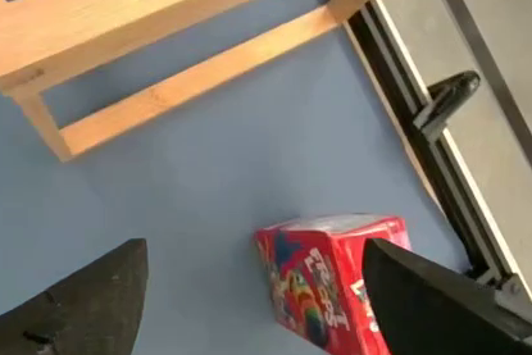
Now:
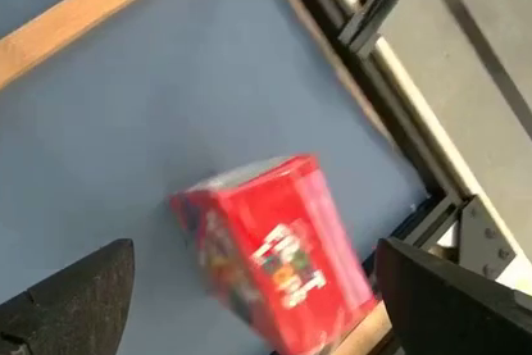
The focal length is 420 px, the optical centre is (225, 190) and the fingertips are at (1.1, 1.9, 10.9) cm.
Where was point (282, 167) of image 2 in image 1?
[379, 223]
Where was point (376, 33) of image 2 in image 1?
[444, 123]
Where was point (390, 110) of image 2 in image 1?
[447, 188]
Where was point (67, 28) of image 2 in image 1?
[200, 85]
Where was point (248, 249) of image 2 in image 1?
[347, 281]
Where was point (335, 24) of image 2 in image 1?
[411, 111]
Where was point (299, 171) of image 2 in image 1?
[392, 228]
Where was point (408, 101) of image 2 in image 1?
[464, 183]
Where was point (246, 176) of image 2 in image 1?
[350, 225]
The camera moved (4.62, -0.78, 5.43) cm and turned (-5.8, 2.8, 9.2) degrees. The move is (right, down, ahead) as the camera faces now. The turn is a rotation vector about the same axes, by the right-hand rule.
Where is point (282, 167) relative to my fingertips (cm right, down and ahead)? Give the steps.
In image 1: (379, 223)
Lens distortion: small
Corrected for the turn = (379, 223) rotated by (5.8, -2.8, -9.2) degrees = (356, 157)
Shift in x = 356 − 282 = 74 px
Pixels from centre = 356 − 225 = 131 px
Depth = (focal length × move right − pixels from centre × move ahead) / shift = (420 × 4.62 − 131 × 5.43) / 74 = (1940.4 − 711.33) / 74 = 1229.07 / 74 = 16.6 cm
Right of the camera = (x − centre x) × depth / focal length = (282 − 225) × 16.6 / 420 = 2.3 cm
Down from the camera = (y − centre y) × depth / focal length = (167 − 190) × 16.6 / 420 = -0.9 cm
From the fingertips = (right, down, depth) − fingertips = (2.3, -0.9, 16.6) − (1.1, 1.9, 10.9) = (1.2, -2.8, 5.7) cm
If I closed now, would that point be between the fingertips? no
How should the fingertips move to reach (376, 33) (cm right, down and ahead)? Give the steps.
In image 1: (444, 123)
Lens distortion: small
Corrected for the turn = (444, 123) rotated by (5.8, -2.8, -9.2) degrees = (407, 48)
Shift in x = 407 − 376 = 31 px
Pixels from centre = 407 − 225 = 182 px
Depth = (focal length × move right − pixels from centre × move ahead) / shift = (420 × 4.62 − 182 × 5.43) / 31 = (1940.4 − 988.26) / 31 = 952.14 / 31 = 30.7 cm
Right of the camera ≈ 11.2 cm
Down from the camera ≈ -11.6 cm
From the fingertips = (right, down, depth) − fingertips = (11.2, -11.6, 30.7) − (1.1, 1.9, 10.9) = (10.1, -13.5, 19.8) cm
If I closed now, would that point be between the fingertips? no
